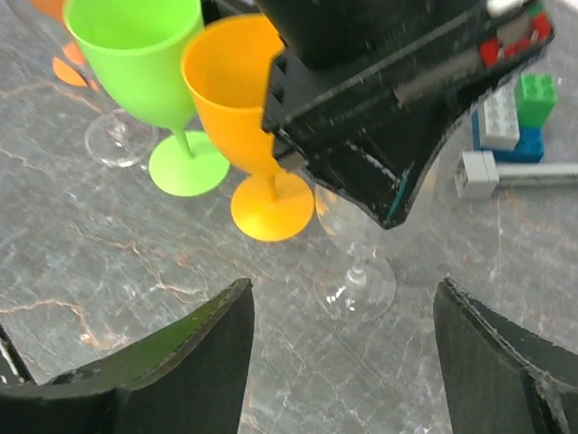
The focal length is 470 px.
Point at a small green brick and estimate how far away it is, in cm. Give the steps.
Position in the image: (536, 85)
Opposite edges: (536, 74), (536, 127)
Span in the image = 127 − 74 = 53 px
True span ≈ 4.9 cm
Depth = focal length × true span / span in the image = 470 × 4.9 / 53 = 43.5 cm
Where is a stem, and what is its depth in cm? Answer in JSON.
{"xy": [180, 134], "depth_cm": 39.4}
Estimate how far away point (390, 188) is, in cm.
21.6
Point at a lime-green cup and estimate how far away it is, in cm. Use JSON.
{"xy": [132, 9], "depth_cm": 33.0}
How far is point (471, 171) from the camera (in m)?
0.423
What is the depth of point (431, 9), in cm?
14.1
